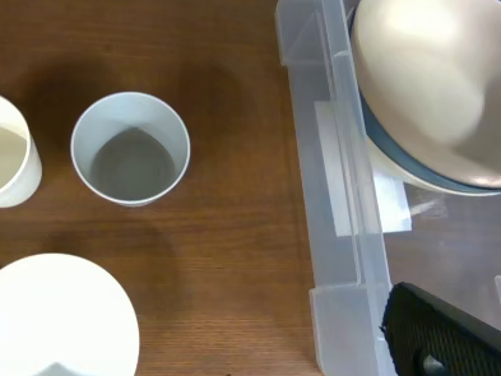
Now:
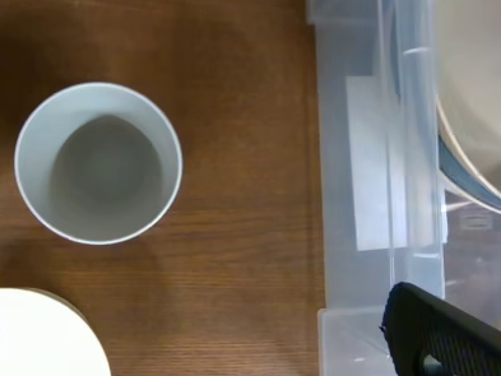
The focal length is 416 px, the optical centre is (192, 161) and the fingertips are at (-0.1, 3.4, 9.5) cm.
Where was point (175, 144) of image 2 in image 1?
[187, 141]
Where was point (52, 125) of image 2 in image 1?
[95, 129]
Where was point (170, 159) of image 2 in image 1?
[180, 155]
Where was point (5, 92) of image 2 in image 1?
[54, 119]
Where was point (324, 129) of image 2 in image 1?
[300, 142]
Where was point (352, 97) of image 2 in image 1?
[320, 116]
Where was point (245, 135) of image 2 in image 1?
[238, 149]
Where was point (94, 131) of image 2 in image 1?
[122, 144]
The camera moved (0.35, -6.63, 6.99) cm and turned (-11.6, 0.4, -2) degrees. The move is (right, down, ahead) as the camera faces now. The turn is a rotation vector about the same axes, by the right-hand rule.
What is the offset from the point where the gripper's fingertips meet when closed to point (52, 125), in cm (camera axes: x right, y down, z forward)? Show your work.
Same point in image 1: (95, 129)
Lens distortion: small
Corrected for the turn = (95, 129) rotated by (11.6, -0.4, 2) degrees = (91, 38)
Shift in y = 38 - 125 = -87 px
Pixels from centre = 38 - 161 = -123 px
Depth = (focal length * move down - pixels from centre * move ahead) / shift = (416 * (-6.63) - (-123) * 6.99) / (-87) = (-2758.08 - (-859.77)) / (-87) = -1898.31 / (-87) = 21.8 cm
Right of the camera = (x - centre x) * depth / focal length = (52 - 192) * 21.8 / 416 = -7.3 cm
Down from the camera = (y - centre y) * depth / focal length = (125 - 161) * 21.8 / 416 = -1.9 cm
From the fingertips = (right, down, depth) - fingertips = (-7.3, -1.9, 21.8) - (-0.1, 3.4, 9.5) = (-7.2, -5.3, 12.3) cm
Would closing now pinch that exact spot? no
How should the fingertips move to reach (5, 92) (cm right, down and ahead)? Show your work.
Same point in image 1: (54, 119)
Lens distortion: small
Corrected for the turn = (54, 119) rotated by (11.6, -0.4, 2) degrees = (48, 26)
Shift in y = 26 - 92 = -66 px
Pixels from centre = 26 - 161 = -135 px
Depth = (focal length * move down - pixels from centre * move ahead) / shift = (416 * (-6.63) - (-135) * 6.99) / (-66) = (-2758.08 - (-943.65)) / (-66) = -1814.43 / (-66) = 27.5 cm
Right of the camera ≈ -12.5 cm
Down from the camera ≈ -4.7 cm
From the fingertips = (right, down, depth) - fingertips = (-12.5, -4.7, 27.5) - (-0.1, 3.4, 9.5) = (-12.4, -8.1, 18.0) cm
Would closing now pinch that exact spot? no
